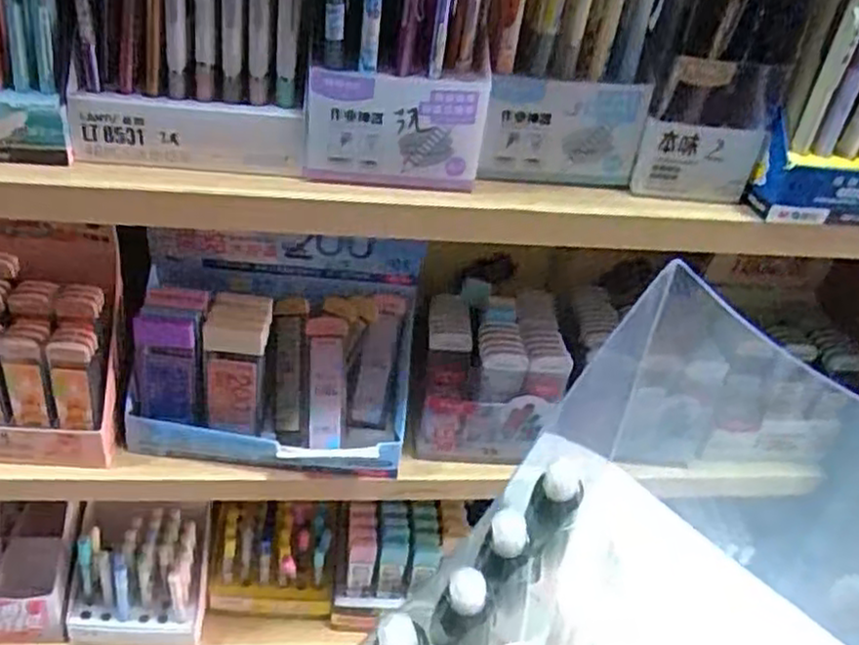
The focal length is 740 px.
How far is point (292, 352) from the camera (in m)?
0.53
